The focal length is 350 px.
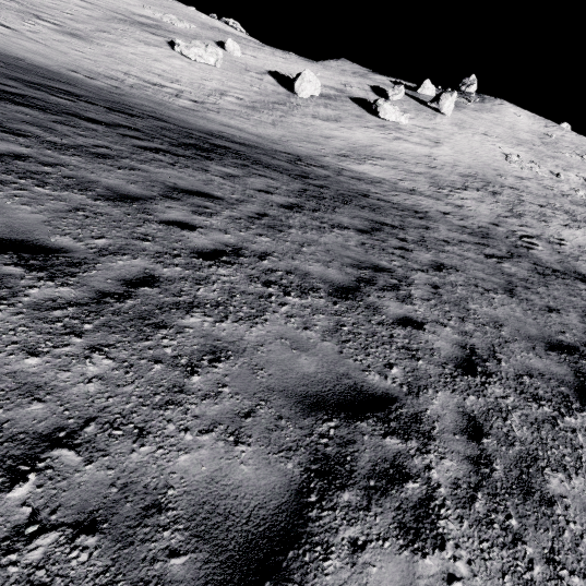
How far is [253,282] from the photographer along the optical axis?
5071mm

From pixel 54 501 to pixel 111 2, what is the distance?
46.5 metres

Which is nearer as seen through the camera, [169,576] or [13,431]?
[169,576]

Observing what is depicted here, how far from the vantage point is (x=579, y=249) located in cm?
1749

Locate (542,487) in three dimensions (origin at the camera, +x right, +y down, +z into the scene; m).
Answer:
(2.48, 1.91, 3.41)

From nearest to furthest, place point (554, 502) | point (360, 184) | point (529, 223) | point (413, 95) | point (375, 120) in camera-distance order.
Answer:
point (554, 502)
point (360, 184)
point (529, 223)
point (375, 120)
point (413, 95)

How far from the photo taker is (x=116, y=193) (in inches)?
244

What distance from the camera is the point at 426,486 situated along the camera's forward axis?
3.00m

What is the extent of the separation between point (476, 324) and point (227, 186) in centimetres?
655

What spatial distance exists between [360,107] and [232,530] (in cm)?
3574

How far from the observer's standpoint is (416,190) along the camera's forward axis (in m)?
18.7

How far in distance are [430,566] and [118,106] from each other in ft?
53.0

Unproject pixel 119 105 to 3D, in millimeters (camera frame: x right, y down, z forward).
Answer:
(-6770, -7419, 13784)

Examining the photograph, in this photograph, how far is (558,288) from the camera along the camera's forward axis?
35.2 feet

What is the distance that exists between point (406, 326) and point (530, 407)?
1.91m

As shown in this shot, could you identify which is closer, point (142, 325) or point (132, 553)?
point (132, 553)

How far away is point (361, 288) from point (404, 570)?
4212 mm

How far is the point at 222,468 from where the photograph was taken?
2603 millimetres

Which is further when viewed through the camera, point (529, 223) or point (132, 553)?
point (529, 223)

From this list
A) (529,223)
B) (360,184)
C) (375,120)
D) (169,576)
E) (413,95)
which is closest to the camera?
(169,576)

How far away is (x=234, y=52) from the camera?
110 feet

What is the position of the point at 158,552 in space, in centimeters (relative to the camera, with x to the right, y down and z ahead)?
(-74, 145, 209)

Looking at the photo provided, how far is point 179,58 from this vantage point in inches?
1073
